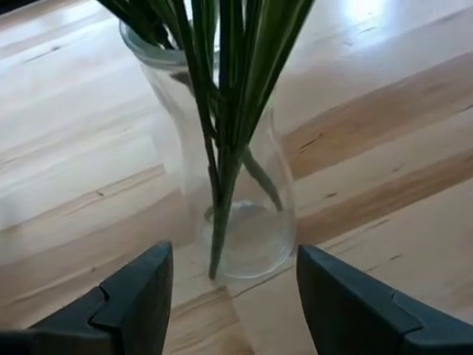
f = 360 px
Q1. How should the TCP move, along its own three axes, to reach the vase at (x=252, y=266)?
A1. right by 0.015 m, down by 0.049 m, forward by 0.080 m

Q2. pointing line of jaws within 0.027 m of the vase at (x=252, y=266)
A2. no

